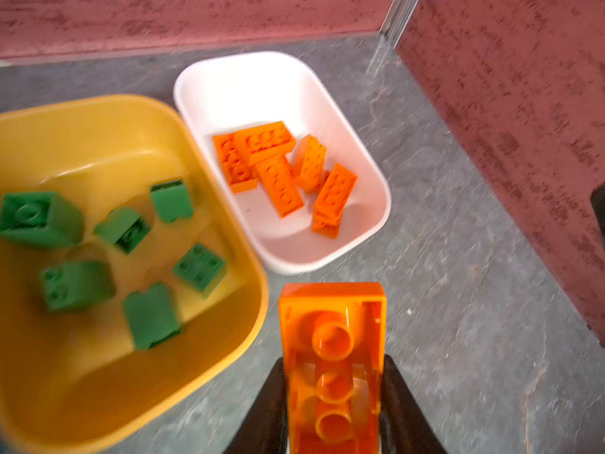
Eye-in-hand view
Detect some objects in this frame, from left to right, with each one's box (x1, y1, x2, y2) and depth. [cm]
1. green toy brick: [40, 260, 116, 311], 20.1 cm
2. green toy brick: [93, 207, 151, 254], 22.3 cm
3. green toy brick: [123, 282, 183, 350], 20.6 cm
4. green toy brick: [150, 180, 194, 223], 25.1 cm
5. green toy brick: [173, 243, 226, 293], 22.4 cm
6. white plastic container: [174, 52, 391, 274], 30.9 cm

